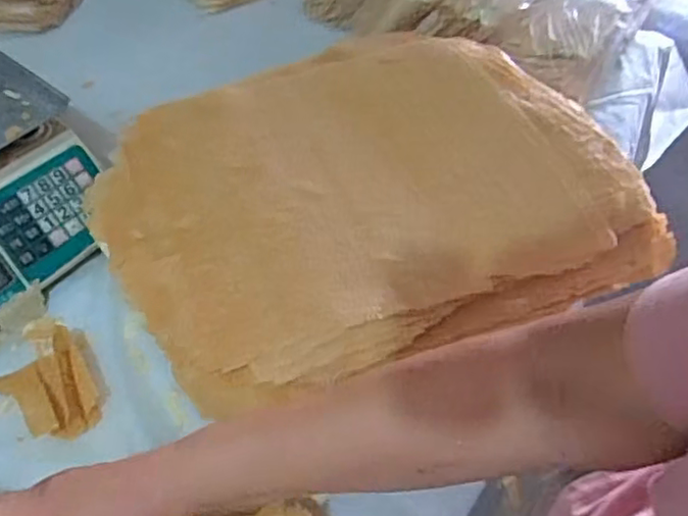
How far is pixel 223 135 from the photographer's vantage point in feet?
1.814

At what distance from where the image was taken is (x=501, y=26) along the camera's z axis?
76.2 centimetres

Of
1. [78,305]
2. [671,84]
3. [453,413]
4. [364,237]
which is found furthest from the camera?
[671,84]

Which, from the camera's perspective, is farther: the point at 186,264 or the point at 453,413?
the point at 186,264

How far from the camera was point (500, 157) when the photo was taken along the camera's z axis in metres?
0.571

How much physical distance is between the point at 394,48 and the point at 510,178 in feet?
0.659

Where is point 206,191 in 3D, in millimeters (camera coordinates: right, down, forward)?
(-114, -55, 510)

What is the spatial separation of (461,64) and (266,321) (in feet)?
1.143

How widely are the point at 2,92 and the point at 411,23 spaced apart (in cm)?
50.2

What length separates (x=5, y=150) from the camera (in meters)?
0.579

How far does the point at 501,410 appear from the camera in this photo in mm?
366

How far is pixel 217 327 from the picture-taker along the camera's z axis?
450 mm

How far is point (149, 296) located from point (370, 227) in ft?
0.592

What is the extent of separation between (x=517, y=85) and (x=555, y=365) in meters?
0.348

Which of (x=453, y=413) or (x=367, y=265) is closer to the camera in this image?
(x=453, y=413)

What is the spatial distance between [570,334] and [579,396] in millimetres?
30

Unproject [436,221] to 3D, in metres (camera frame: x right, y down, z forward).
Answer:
(0.070, -0.031, 0.519)

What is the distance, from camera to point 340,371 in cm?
44.2

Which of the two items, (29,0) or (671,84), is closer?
(29,0)

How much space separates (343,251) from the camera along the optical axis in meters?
0.491

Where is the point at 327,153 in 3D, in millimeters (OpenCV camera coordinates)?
(-17, -93, 554)

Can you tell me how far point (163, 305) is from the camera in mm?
478

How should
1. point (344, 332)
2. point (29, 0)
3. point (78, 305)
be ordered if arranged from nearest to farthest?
point (344, 332) → point (78, 305) → point (29, 0)
